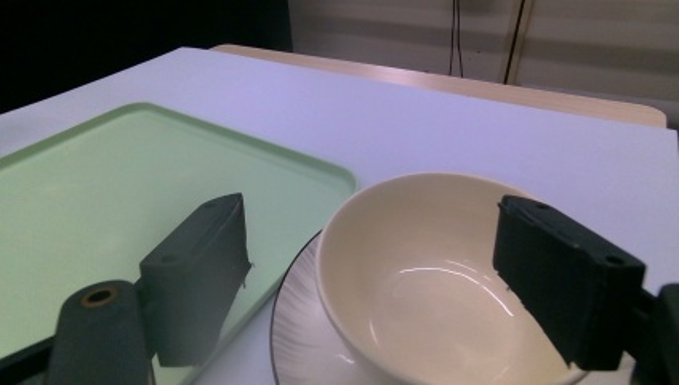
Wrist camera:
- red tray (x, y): Not in frame.
- point-to-point distance the white plate at x=300, y=337–the spot at x=462, y=334: 88 millimetres.
- cream bowl (x, y): x=433, y=273
- depth reading for the spot at x=454, y=45: 1474 millimetres.
- the green tray at x=98, y=183 depth value: 342 millimetres.
